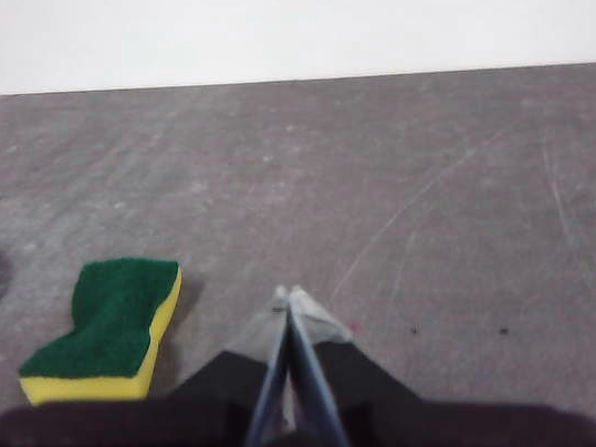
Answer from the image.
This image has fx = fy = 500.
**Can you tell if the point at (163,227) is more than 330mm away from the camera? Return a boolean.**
True

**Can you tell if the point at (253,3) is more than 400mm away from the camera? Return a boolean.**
True

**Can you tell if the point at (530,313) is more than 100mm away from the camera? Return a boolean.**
True

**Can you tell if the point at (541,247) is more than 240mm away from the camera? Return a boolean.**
True

